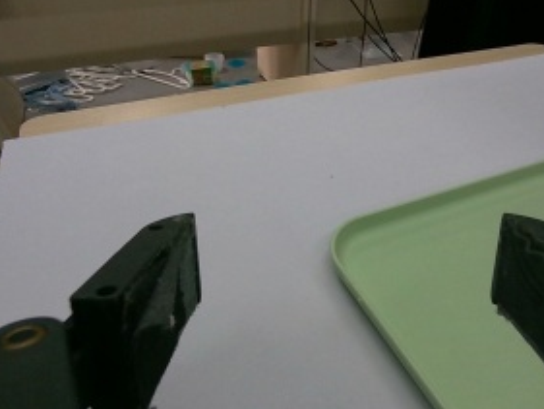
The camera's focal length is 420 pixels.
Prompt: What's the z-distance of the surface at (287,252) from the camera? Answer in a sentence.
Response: Its depth is about 26.5 cm.

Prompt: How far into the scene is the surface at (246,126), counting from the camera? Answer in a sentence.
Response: The camera is 40.4 cm from the surface at (246,126).

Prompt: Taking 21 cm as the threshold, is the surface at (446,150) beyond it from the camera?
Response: Yes.

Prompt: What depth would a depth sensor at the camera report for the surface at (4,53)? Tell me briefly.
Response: 131.6 cm from the camera.

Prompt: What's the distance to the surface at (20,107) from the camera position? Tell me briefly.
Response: 181.7 cm, roughly.

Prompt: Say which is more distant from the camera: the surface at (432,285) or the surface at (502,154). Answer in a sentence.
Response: That would be the surface at (502,154).

